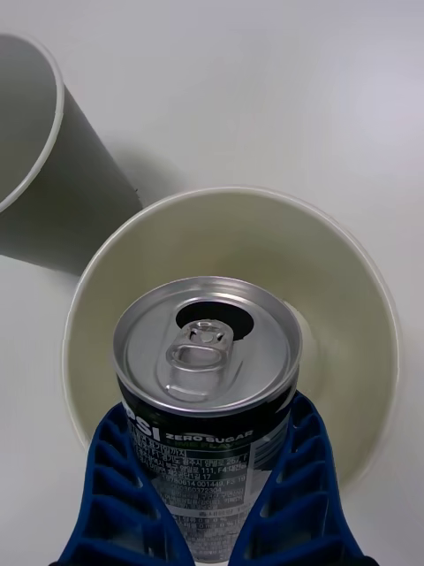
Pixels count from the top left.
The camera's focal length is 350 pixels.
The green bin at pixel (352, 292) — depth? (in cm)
26.2 cm
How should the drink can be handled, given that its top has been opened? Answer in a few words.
Keep it upright and grip gently.
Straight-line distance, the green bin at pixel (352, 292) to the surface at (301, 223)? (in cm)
6.9 cm
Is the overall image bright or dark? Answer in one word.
Bright
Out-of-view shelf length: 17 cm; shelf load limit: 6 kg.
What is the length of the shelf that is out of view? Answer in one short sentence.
The shelf is 17 cm long.
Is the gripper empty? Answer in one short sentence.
No, the gripper is holding a can.
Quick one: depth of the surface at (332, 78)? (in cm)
49.6 cm
